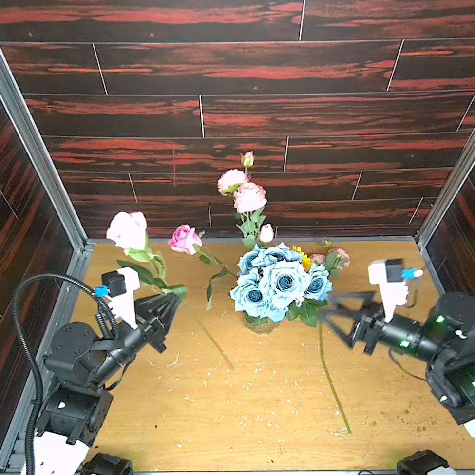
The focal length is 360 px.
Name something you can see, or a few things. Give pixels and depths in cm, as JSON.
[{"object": "pale pink flower stem", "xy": [334, 260], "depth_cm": 108.6}]
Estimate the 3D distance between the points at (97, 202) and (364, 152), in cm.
81.4
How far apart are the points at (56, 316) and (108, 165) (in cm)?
48.2
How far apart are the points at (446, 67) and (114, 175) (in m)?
0.883
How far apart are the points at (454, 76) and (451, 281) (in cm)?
57.8
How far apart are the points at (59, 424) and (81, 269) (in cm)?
77.2
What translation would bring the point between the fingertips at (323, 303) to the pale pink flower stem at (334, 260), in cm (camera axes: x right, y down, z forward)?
15.2, -9.4, 46.5
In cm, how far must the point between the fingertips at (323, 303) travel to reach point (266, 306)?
10.4
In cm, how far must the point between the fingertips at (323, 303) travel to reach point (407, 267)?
14.7
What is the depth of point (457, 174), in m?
1.027
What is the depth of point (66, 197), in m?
1.117
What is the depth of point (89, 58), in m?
0.804
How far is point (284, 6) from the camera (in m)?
0.721
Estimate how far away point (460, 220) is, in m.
1.049
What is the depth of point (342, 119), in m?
0.908
